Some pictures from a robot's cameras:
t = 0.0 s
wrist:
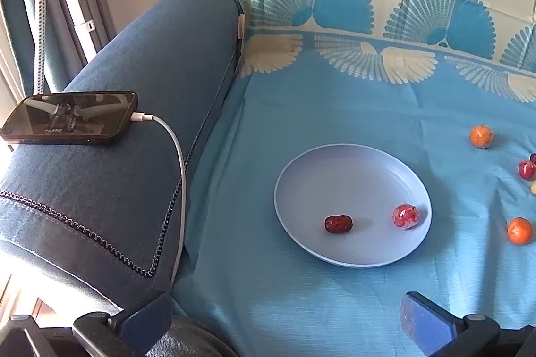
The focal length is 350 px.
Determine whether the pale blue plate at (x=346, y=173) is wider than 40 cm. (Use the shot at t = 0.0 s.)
no
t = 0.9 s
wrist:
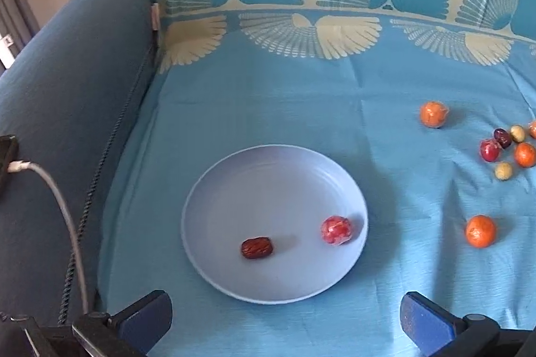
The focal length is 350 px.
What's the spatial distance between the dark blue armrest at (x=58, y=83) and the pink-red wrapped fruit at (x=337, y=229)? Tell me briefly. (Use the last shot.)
Approximately 36.4 cm.
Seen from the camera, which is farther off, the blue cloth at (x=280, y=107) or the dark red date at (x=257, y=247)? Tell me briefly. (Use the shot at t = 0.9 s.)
Looks like the blue cloth.
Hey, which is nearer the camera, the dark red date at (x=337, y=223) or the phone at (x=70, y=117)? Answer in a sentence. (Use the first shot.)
It's the phone.
